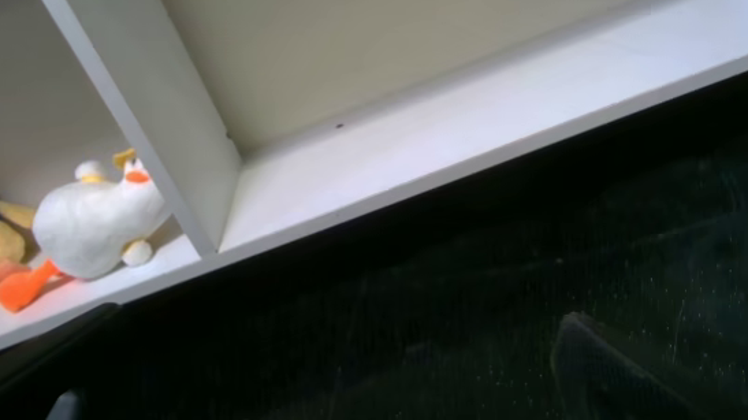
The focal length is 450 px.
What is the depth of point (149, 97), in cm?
30.8
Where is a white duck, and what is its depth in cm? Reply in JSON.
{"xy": [100, 216], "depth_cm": 34.0}
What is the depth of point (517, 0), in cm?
44.0
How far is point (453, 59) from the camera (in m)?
0.460
